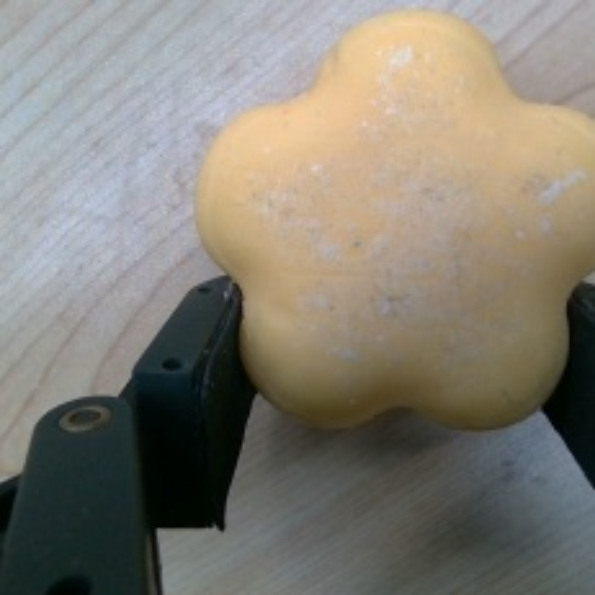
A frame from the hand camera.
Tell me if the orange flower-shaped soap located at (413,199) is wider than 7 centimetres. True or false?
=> False
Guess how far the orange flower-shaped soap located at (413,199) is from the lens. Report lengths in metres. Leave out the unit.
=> 0.071
